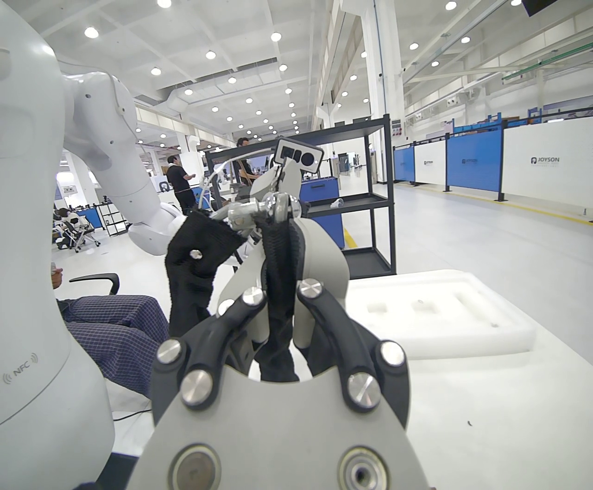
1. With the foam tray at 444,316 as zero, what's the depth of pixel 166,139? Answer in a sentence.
Pixel 166,139 sits 5.62 m further back.
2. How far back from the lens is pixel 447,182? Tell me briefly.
Around 3.65 m.
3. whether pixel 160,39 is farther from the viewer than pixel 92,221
no
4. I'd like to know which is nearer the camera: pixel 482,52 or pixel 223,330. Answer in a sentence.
Pixel 223,330 is nearer the lens.
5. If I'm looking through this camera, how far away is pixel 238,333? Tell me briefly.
0.08 m.
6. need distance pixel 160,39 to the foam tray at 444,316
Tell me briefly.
Best guess: 5.86 m.
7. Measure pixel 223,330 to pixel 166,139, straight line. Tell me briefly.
7.32 m
